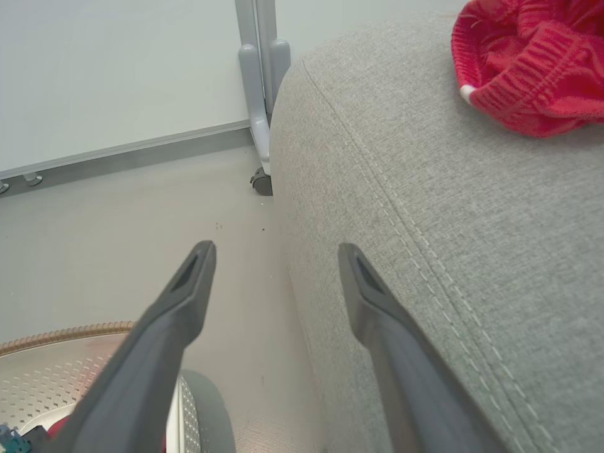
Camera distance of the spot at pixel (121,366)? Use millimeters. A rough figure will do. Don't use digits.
Sixty-one millimetres
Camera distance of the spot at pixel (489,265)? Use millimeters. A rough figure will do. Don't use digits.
One hundred thirty-one millimetres
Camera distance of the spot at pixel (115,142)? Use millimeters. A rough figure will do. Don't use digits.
Six hundred sixty-two millimetres
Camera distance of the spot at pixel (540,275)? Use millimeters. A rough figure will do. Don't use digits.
One hundred twenty-two millimetres
